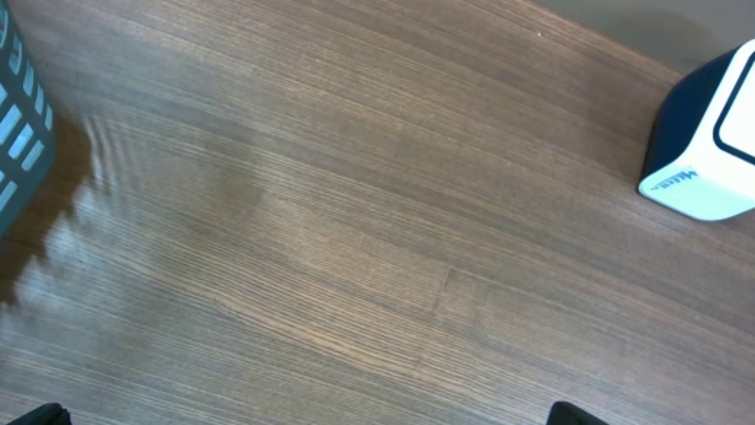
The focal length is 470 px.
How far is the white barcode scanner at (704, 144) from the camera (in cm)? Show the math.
Physical size ≈ 13.1 cm
Edges: (704, 65), (704, 219)
Apparent size = 219 − 65 = 154 px
Depth = focal length × physical size / apparent size = 470 × 13.1 / 154 = 40.0 cm
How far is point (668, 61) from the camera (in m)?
0.458
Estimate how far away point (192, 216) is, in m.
0.358
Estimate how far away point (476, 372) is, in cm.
37.2
